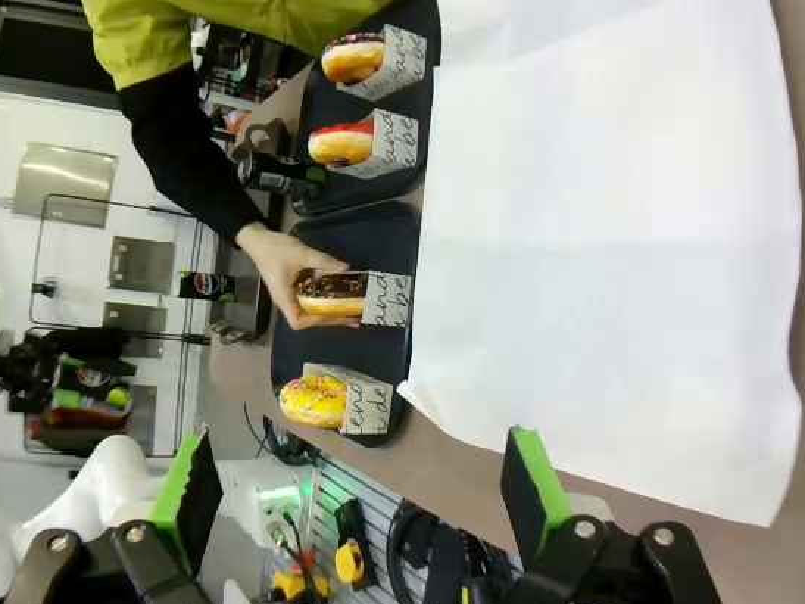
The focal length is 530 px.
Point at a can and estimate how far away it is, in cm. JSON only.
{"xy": [200, 286], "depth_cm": 97.0}
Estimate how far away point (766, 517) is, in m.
0.209
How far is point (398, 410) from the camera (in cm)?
52.6
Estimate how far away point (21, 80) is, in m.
3.411
